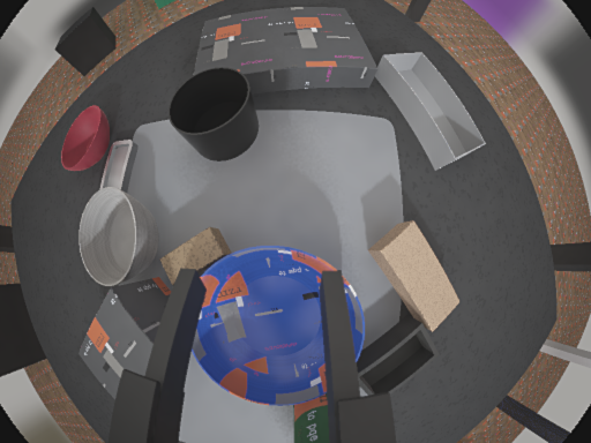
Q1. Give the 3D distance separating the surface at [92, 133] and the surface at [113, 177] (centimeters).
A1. approximately 13 cm

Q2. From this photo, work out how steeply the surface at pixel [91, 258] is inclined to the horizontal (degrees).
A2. approximately 83 deg

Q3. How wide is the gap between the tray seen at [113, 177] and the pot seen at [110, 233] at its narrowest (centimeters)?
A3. approximately 1 cm

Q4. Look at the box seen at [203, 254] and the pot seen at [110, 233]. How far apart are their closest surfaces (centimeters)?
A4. approximately 2 cm

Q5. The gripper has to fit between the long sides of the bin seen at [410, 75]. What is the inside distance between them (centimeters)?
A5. approximately 8 cm

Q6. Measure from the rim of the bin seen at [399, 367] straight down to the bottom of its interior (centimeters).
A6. approximately 3 cm

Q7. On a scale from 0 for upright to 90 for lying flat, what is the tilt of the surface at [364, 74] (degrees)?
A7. approximately 0 deg

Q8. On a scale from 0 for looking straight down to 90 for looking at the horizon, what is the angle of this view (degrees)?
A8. approximately 6 deg

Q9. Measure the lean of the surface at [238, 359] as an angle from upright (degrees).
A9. approximately 42 deg

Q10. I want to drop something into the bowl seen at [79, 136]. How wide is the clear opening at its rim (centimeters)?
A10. approximately 10 cm

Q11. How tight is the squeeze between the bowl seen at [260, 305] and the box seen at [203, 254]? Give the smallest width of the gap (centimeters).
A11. approximately 1 cm

